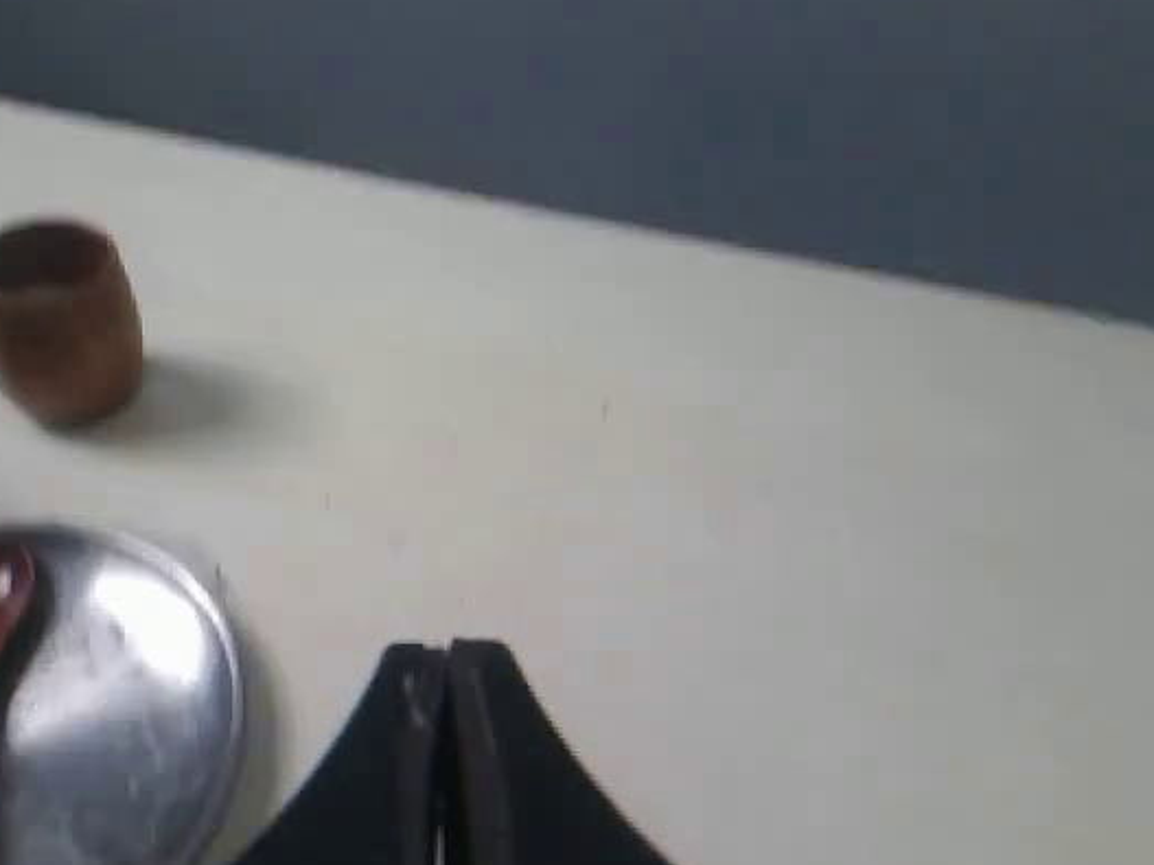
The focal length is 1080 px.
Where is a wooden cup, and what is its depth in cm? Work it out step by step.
Position in the image: (55, 316)
Edge pixels: (41, 221), (72, 423)
Size in pixels = sqrt((72 - 41)^2 + (423 - 221)^2) = 204 px
Actual size: about 9.7 cm
Depth = focal length * actual size / size in pixels = 1080 * 9.7 / 204 = 51.4 cm
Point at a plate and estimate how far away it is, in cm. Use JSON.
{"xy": [110, 743], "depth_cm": 40.1}
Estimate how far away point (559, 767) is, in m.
0.089
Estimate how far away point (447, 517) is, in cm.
49.7
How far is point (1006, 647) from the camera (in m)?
0.455
